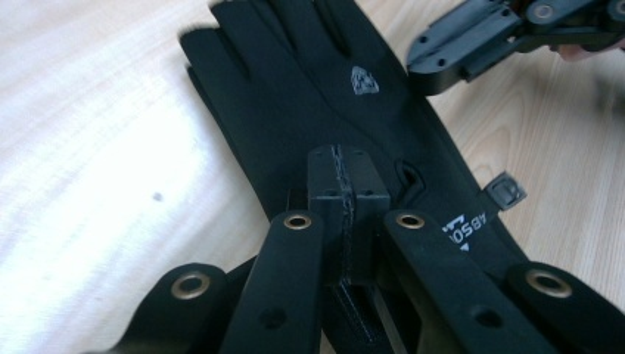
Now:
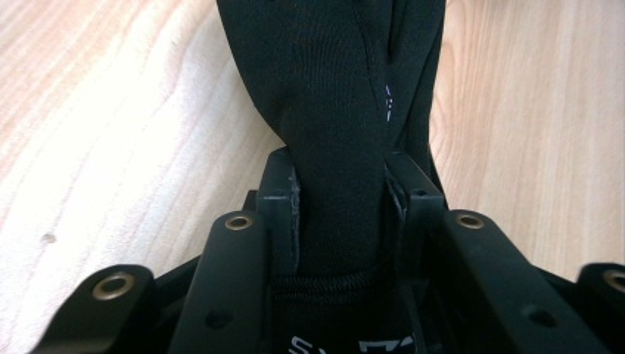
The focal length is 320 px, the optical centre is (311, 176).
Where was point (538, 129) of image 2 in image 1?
[579, 220]
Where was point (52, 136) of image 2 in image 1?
[180, 117]
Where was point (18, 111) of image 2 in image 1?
[160, 92]
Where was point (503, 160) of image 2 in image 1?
[544, 239]
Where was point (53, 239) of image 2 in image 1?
[161, 197]
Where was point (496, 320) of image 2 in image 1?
on the gripper
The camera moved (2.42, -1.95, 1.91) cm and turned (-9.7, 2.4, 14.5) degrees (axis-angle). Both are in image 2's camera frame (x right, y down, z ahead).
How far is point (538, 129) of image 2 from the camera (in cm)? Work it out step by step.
Same point in image 1: (579, 220)
Lens distortion: small
With the camera's turn undone = (579, 220) rotated by (9.7, -2.4, -14.5) degrees = (555, 101)
Shift in y = 101 - 129 = -28 px
Pixels from centre = 101 - 176 = -75 px
Depth = (focal length × move down - pixels from centre × move ahead) / shift = (320 × (-1.95) - (-75) × 1.91) / (-28) = (-624 - (-143.25)) / (-28) = -480.75 / (-28) = 17.2 cm
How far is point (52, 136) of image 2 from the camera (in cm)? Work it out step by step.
Same point in image 1: (180, 117)
Lens distortion: small
With the camera's turn undone = (180, 117) rotated by (9.7, -2.4, -14.5) degrees = (140, 97)
Shift in x = 140 - 52 = 88 px
Pixels from centre = 140 - 311 = -171 px
Depth = (focal length × move right - pixels from centre × move ahead) / shift = (320 × 2.42 - (-171) × 1.91) / 88 = (774.4 - (-326.61)) / 88 = 1101.01 / 88 = 12.5 cm
